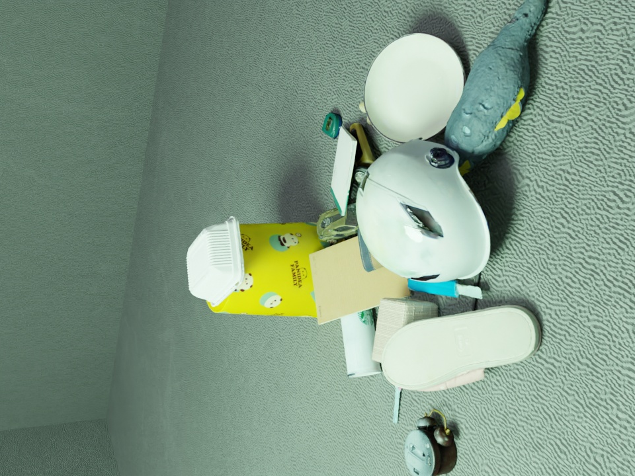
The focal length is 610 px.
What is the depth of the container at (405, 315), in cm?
106.1
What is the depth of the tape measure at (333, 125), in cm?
136.6
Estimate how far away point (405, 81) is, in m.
1.039
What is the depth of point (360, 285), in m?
1.178
